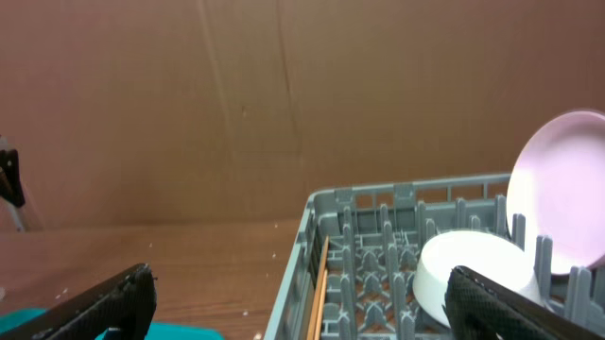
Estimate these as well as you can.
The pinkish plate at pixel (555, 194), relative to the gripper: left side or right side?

Right for the pinkish plate at pixel (555, 194).

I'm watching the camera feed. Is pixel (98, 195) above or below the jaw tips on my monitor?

Pixel (98, 195) appears above the jaw tips in the picture.

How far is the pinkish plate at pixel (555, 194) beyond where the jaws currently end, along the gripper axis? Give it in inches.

Something like 10.5 inches.

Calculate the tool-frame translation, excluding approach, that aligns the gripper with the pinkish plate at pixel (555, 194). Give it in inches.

You'd move 12.7 inches to the right and 4.6 inches down.

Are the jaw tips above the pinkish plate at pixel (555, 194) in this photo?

No.

